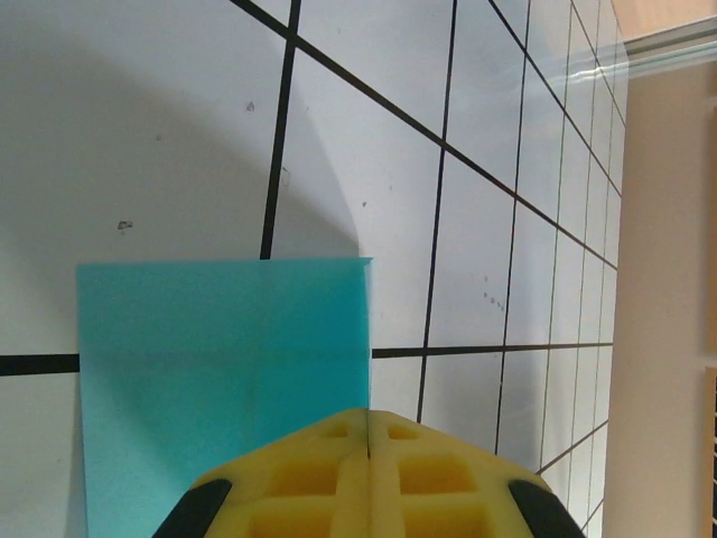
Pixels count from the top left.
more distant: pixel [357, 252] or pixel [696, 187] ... pixel [696, 187]
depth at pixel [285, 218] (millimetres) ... 139
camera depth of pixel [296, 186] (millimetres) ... 142
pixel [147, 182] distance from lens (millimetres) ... 105
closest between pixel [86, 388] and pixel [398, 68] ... pixel [86, 388]
